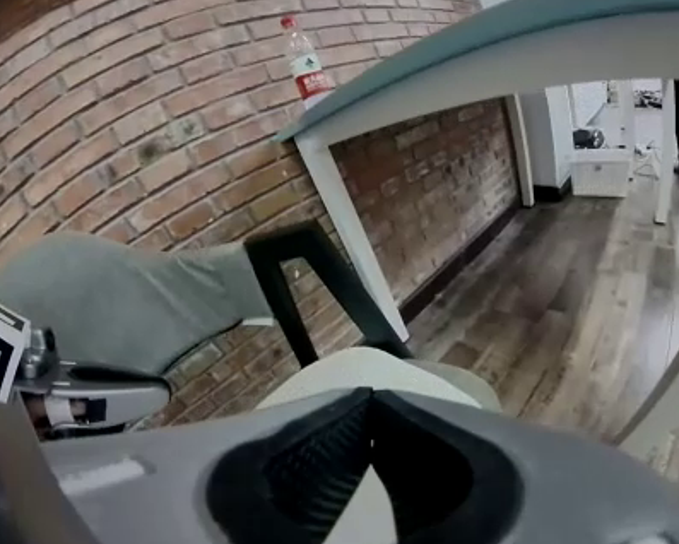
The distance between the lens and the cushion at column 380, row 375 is two hundred eighty millimetres.
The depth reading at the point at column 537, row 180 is one thousand one hundred sixty-eight millimetres.
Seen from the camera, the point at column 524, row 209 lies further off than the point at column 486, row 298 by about three hundred sixty-five millimetres.
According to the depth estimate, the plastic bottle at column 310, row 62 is four hundred fifty-three millimetres from the camera.
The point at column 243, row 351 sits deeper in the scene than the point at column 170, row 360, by three hundred fourteen millimetres.
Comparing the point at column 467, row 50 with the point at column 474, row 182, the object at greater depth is the point at column 474, row 182.
